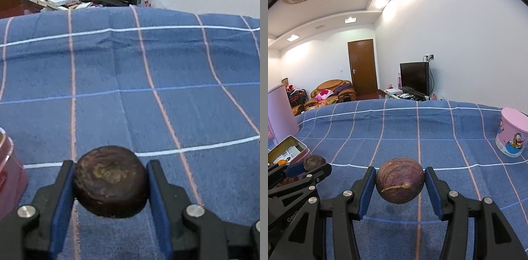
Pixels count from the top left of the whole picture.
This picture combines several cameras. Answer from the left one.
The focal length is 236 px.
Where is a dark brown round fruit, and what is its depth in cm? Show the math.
Position in the image: (111, 187)
Endpoints: (73, 181), (148, 181)
Size in pixels = 148 − 73 = 75 px
Physical size ≈ 3.4 cm
Depth = focal length × physical size ÷ size in pixels = 236 × 3.4 ÷ 75 = 10.7 cm
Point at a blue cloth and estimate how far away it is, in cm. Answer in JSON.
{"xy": [156, 83], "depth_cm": 26.9}
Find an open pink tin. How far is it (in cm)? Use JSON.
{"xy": [2, 183], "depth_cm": 13.4}
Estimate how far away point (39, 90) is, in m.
0.262
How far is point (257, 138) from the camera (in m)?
0.196
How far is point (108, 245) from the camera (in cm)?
13.0
